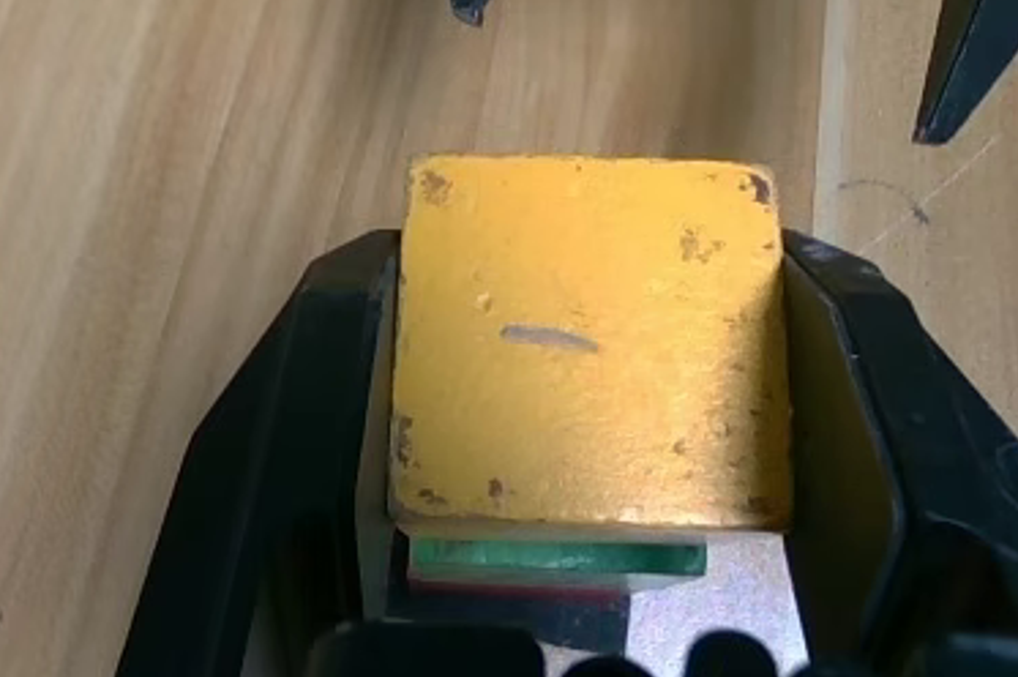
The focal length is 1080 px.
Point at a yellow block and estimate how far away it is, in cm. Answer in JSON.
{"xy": [593, 378], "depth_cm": 10.1}
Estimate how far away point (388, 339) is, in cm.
10.1
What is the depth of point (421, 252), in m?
0.11
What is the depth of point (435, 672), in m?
0.06
